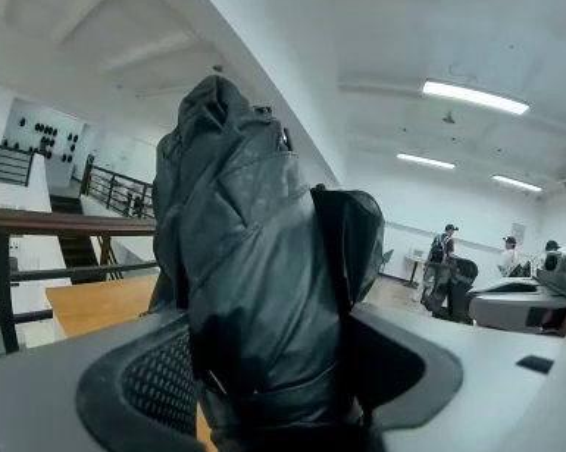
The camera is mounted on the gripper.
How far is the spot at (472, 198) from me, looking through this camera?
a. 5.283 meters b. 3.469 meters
a
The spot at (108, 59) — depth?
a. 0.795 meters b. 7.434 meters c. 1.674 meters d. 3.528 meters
d
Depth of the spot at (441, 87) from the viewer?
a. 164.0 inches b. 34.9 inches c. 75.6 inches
c
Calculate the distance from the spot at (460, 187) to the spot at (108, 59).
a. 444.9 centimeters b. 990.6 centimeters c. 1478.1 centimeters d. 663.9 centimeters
b
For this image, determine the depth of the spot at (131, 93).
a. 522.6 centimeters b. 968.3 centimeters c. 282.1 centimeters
a
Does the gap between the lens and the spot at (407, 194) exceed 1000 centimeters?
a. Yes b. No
b
